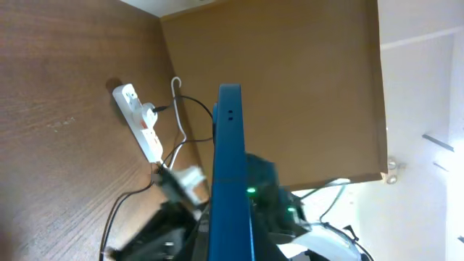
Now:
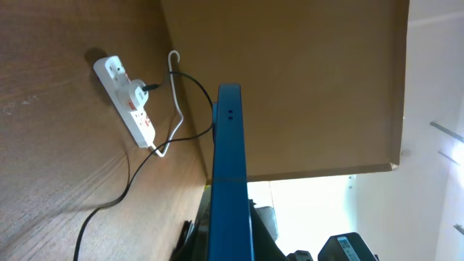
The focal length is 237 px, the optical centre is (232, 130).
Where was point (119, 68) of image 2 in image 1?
[133, 94]
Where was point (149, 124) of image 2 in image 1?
[157, 141]
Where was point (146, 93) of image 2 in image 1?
[156, 114]
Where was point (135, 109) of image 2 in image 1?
[146, 127]
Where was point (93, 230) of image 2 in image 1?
[114, 231]
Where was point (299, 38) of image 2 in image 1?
[287, 62]
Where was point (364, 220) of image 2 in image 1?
[369, 233]
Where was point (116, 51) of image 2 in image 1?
[129, 80]
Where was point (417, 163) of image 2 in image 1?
[415, 175]
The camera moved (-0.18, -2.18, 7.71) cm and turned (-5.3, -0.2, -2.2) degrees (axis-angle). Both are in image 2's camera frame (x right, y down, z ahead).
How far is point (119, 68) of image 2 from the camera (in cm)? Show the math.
Same point in image 1: (133, 94)
Lens distortion: small
Without the rotation = (133, 94) rotated by (5.3, 0.2, 2.2) degrees = (134, 67)
Parallax in x = 134 - 119 = 15 px
Pixels from centre = 134 - 232 = -98 px
Depth = (focal length * move right - pixels from centre * move ahead) / parallax = (237 * (-0.18) - (-98) * 7.71) / 15 = (-42.66 - (-755.58)) / 15 = 712.92 / 15 = 47.5 cm
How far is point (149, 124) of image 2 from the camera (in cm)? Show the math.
Same point in image 1: (157, 141)
Lens distortion: small
Without the rotation = (157, 141) rotated by (5.3, 0.2, 2.2) degrees = (158, 116)
Parallax in x = 158 - 149 = 9 px, too small to triangulate
Estimated depth ~ 55.3 cm
